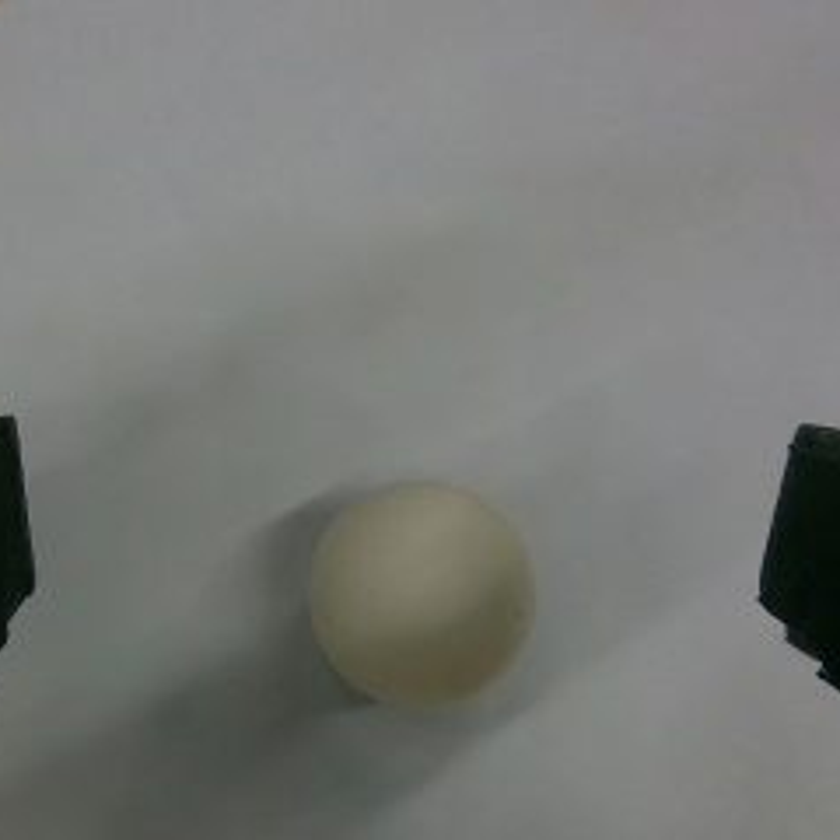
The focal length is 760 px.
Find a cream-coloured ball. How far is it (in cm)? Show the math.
Position in the image: (446, 586)
Edge pixels: (309, 595), (533, 595)
Apparent size = 533 − 309 = 224 px
Real size ≈ 3.8 cm
Distance = focal length × real size / apparent size = 760 × 3.8 / 224 = 12.9 cm
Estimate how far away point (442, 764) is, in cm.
14.2
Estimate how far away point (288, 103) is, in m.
0.20
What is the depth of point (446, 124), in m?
0.20
